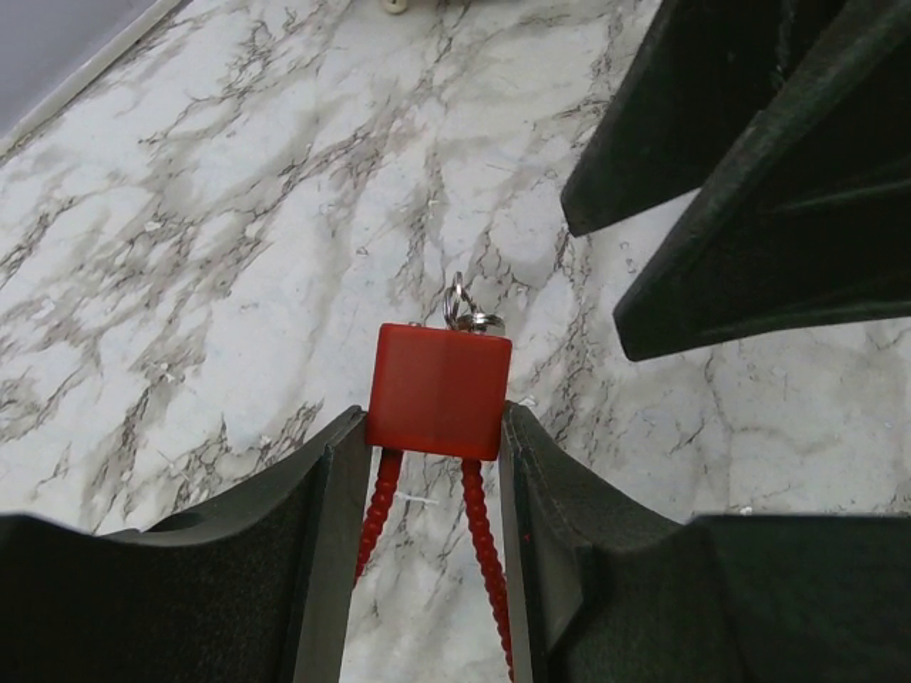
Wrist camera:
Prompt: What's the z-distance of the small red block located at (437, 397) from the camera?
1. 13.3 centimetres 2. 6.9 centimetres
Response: 1

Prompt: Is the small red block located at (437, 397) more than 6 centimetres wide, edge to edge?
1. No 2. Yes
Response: 1

